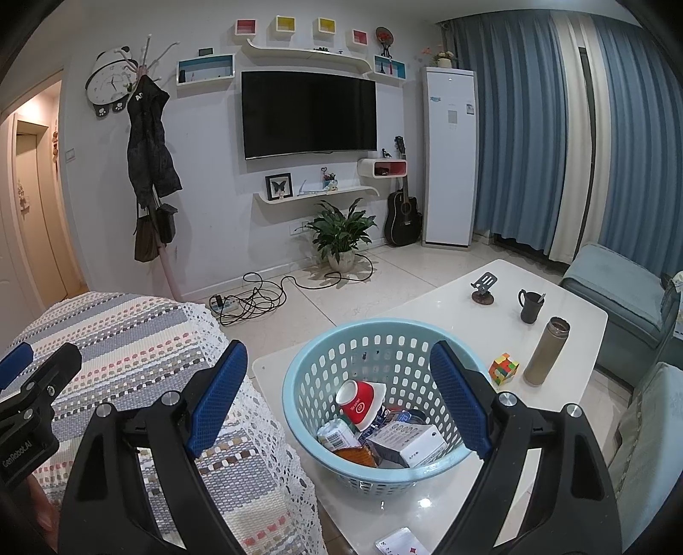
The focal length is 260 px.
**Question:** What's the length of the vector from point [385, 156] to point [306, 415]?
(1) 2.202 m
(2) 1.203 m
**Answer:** (1) 2.202 m

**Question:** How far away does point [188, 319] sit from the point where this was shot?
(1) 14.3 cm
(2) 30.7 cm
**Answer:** (2) 30.7 cm

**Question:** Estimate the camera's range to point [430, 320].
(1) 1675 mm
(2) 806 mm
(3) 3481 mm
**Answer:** (2) 806 mm

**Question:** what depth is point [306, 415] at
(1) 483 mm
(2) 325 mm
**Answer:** (2) 325 mm

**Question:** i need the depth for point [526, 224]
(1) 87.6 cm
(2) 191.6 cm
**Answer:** (2) 191.6 cm

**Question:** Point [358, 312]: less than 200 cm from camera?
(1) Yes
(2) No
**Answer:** (1) Yes

